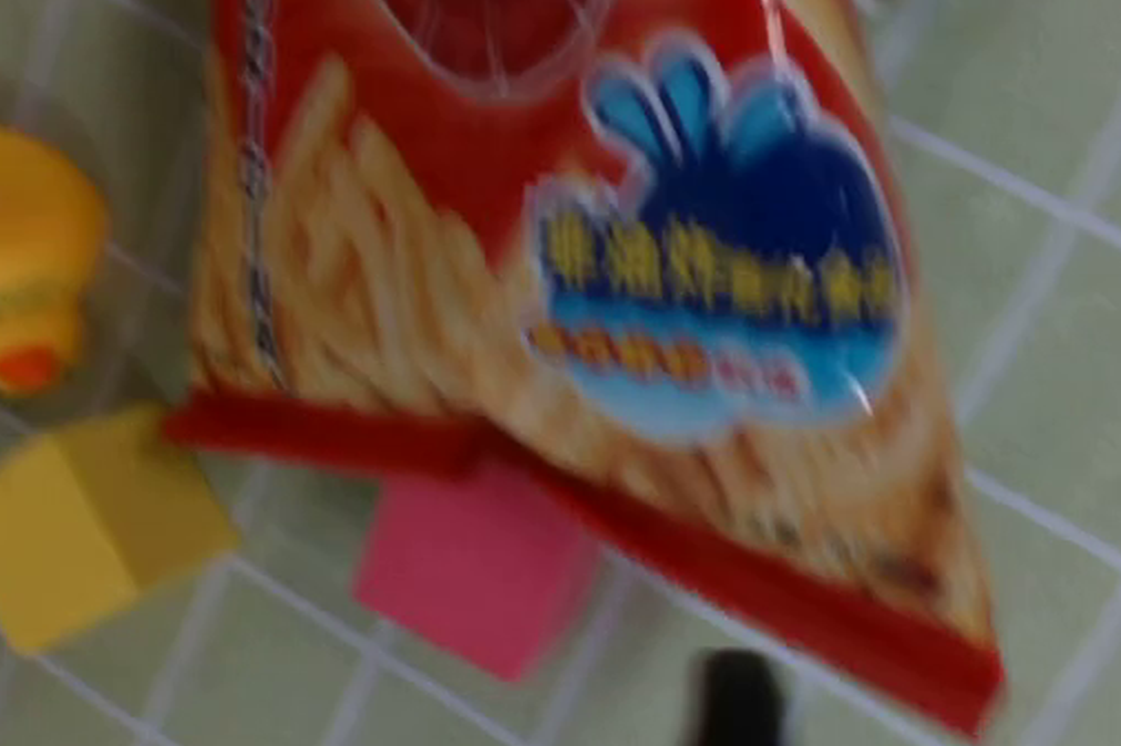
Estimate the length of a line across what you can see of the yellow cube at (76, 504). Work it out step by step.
Actual span ≈ 3.6 cm
Edge pixels: (42, 435), (129, 607)
Apparent span = sqrt((129 - 42)^2 + (607 - 435)^2) = 193 px
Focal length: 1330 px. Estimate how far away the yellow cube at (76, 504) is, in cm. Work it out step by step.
Distance = focal length * actual span / apparent span = 1330 * 3.6 / 193 = 24.8 cm
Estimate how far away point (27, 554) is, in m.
0.260
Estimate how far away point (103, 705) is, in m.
0.307
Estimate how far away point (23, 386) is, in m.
0.270
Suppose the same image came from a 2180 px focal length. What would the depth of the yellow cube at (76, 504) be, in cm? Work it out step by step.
Distance = focal length * actual span / apparent span = 2180 * 3.6 / 193 = 40.7 cm
